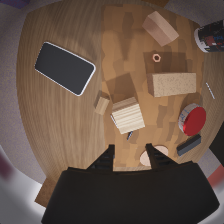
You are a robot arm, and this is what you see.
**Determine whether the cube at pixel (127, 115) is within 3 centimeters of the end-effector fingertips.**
no

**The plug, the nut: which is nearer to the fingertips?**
the plug

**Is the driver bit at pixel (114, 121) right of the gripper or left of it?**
left

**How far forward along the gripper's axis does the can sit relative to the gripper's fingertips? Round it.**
7 centimeters

